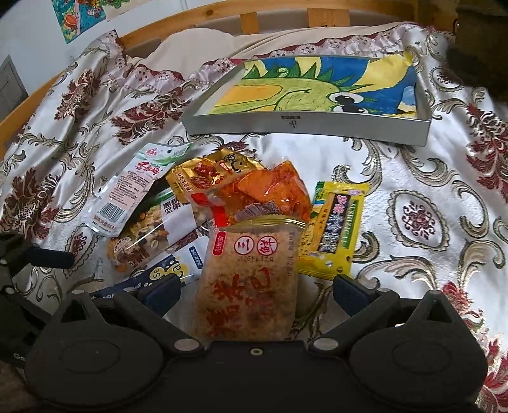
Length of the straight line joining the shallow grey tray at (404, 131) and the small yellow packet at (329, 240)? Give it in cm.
The small yellow packet at (329, 240) lies at a distance from the shallow grey tray at (404, 131) of about 15.8 centimetres.
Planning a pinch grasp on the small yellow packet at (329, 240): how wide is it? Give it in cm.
The small yellow packet at (329, 240) has a width of 4.5 centimetres.
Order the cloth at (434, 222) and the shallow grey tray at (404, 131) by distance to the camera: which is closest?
Weighing the cloth at (434, 222) against the shallow grey tray at (404, 131) for camera distance, the nearer is the cloth.
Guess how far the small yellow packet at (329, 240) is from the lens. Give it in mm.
From the lens, the small yellow packet at (329, 240) is about 191 millimetres away.
